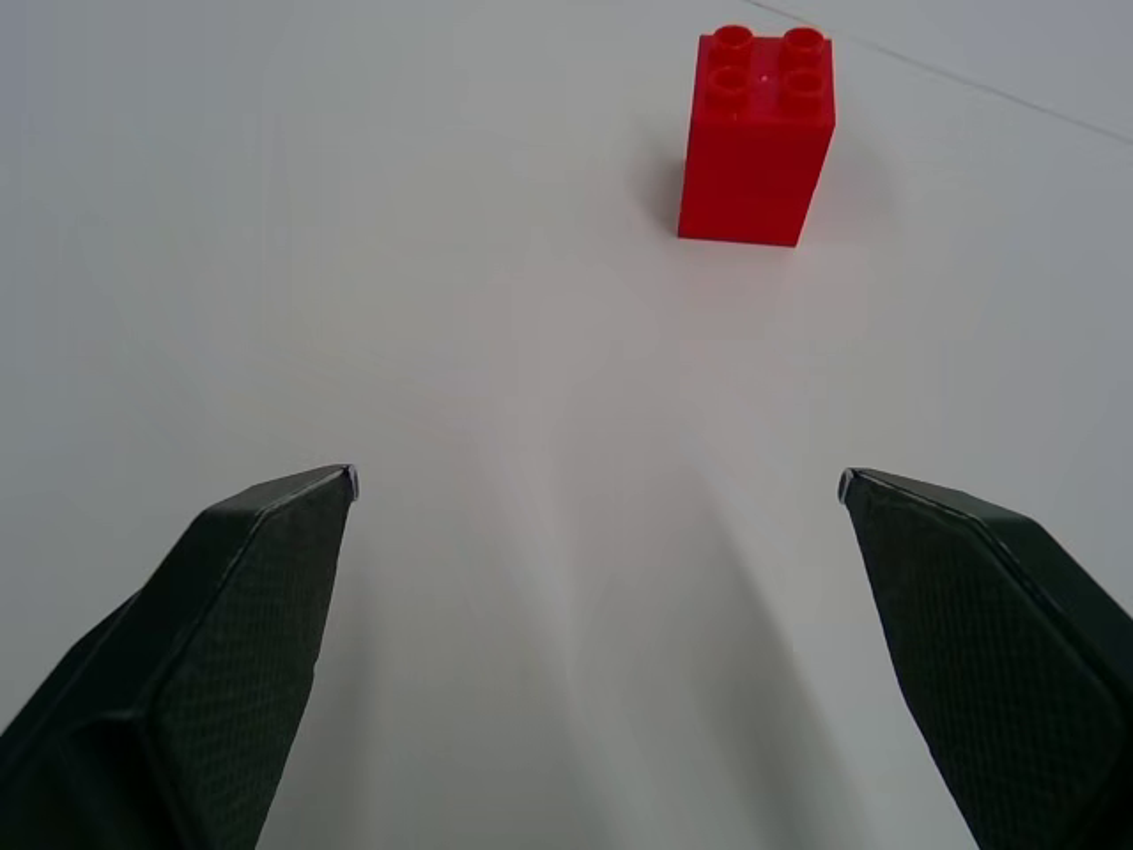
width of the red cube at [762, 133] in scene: 0.031m
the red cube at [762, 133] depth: 0.154m
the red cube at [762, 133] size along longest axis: 0.047m
